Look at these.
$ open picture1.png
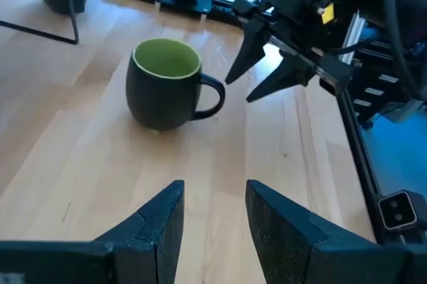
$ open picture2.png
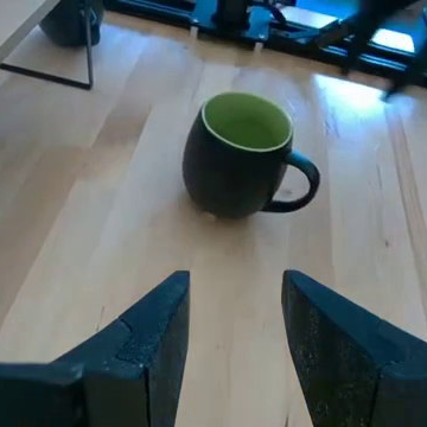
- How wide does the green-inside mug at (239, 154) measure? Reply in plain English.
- 10.6cm
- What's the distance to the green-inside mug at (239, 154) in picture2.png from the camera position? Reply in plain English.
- About 32.1cm.
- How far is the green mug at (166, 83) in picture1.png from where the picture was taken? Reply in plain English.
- The depth is 29.2cm.
